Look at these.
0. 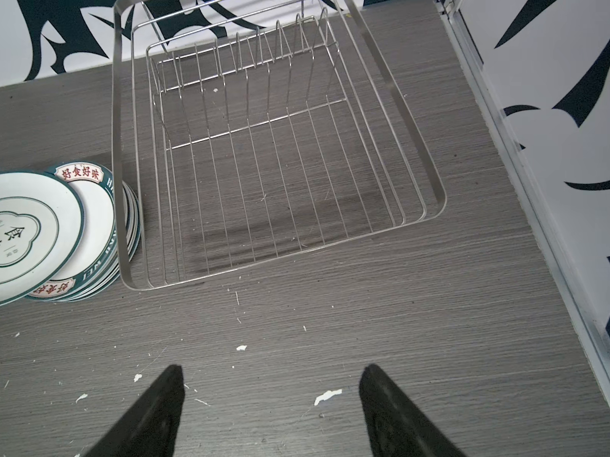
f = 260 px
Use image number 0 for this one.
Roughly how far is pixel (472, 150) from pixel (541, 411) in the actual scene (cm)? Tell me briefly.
Approximately 29.6 centimetres.
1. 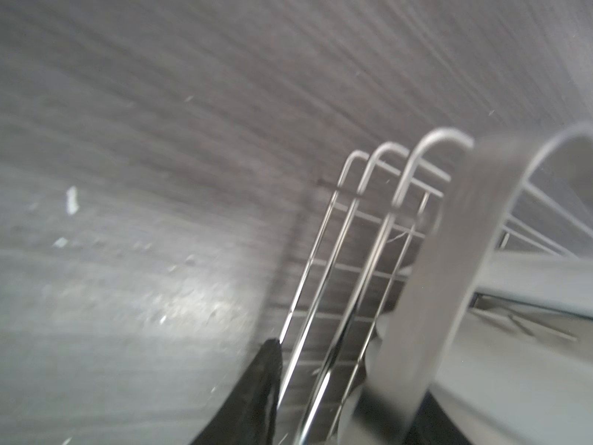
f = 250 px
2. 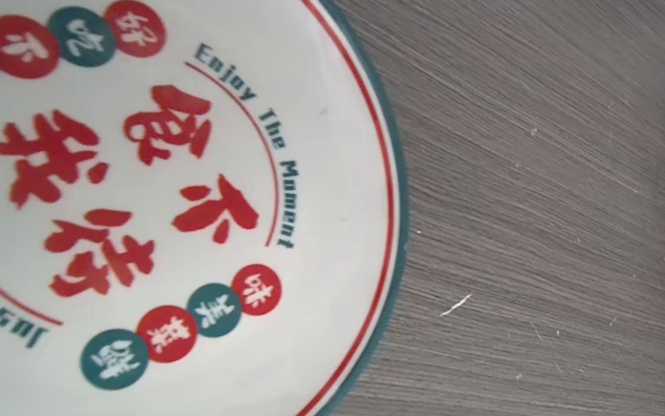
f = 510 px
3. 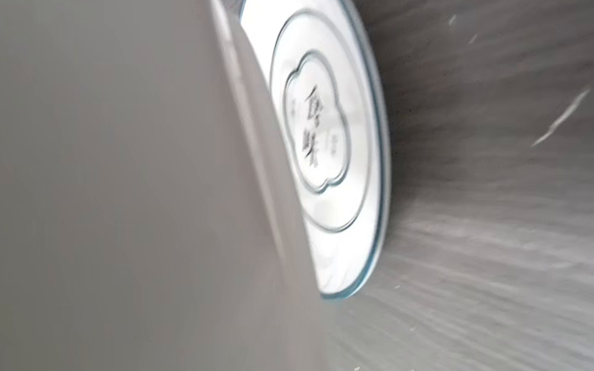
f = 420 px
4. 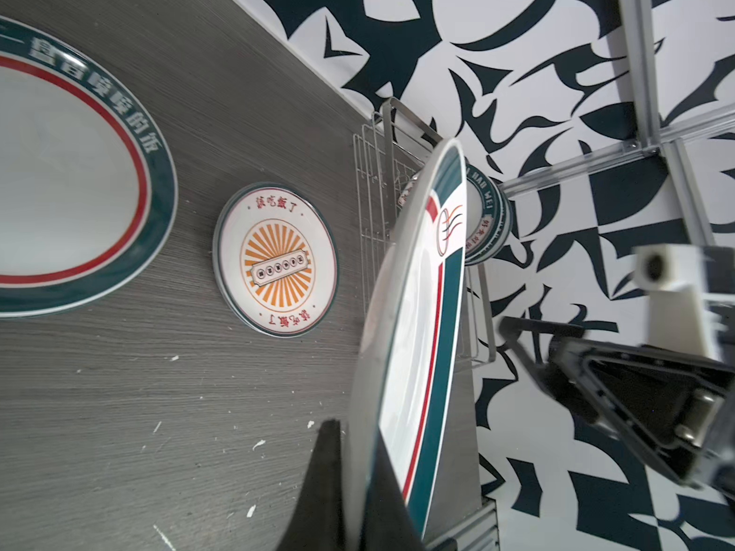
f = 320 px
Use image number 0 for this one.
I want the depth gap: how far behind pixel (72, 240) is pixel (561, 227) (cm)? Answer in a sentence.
My estimate is 9.2 centimetres.
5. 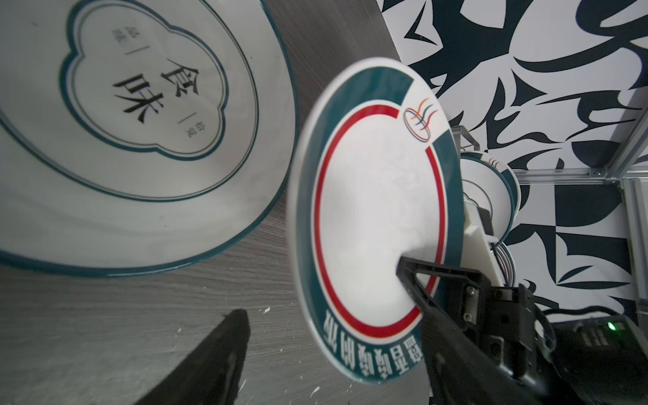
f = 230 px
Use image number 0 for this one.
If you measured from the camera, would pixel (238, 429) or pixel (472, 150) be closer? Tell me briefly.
Going with pixel (238, 429).
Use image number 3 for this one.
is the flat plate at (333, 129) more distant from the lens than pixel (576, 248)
yes
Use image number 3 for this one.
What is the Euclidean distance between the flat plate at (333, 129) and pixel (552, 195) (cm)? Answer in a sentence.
The distance is about 13.0 centimetres.
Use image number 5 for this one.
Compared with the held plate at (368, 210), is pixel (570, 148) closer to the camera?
no
